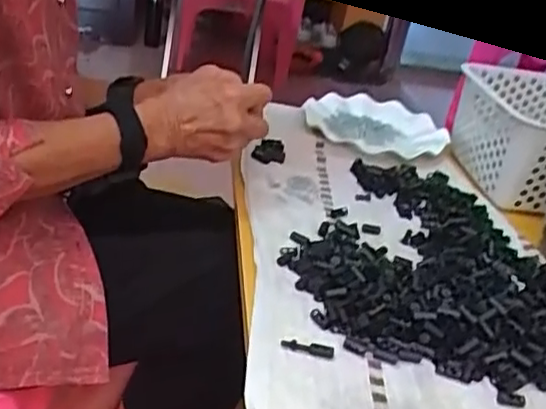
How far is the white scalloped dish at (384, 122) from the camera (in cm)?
97.3
